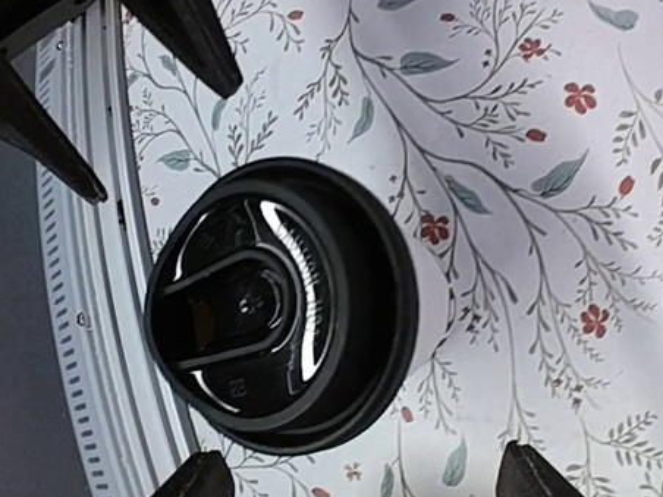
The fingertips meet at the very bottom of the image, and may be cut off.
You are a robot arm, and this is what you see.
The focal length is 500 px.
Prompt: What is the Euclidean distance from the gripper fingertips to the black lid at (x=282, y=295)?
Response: 2.0 in

